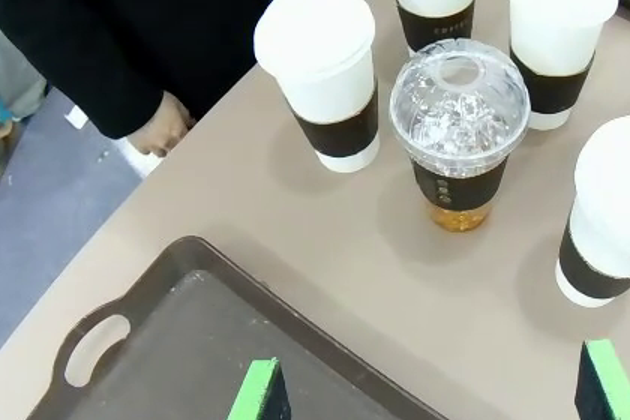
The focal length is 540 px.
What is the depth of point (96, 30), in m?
0.515
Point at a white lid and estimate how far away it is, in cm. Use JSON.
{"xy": [315, 30], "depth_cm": 37.5}
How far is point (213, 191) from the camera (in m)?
0.524
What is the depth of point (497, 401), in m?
0.392
